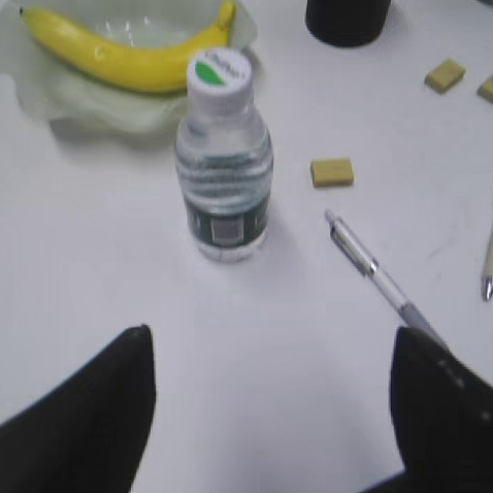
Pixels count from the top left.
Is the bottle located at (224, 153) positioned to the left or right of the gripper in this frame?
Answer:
left
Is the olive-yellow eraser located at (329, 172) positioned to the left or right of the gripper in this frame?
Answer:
right
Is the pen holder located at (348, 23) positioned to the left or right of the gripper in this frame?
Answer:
right
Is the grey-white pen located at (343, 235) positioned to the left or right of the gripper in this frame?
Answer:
right
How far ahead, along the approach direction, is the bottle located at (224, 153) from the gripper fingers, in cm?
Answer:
16.4 centimetres
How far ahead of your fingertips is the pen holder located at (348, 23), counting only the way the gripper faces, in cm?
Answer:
40.7 centimetres
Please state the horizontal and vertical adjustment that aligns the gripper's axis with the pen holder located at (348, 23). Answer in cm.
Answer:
7.6 centimetres right, 8.1 centimetres up
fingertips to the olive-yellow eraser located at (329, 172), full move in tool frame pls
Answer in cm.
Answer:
5.1 centimetres right, 3.0 centimetres down, 29.6 centimetres forward
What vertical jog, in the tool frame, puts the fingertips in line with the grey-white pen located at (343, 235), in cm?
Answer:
7.0 centimetres down
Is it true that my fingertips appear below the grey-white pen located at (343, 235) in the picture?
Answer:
yes
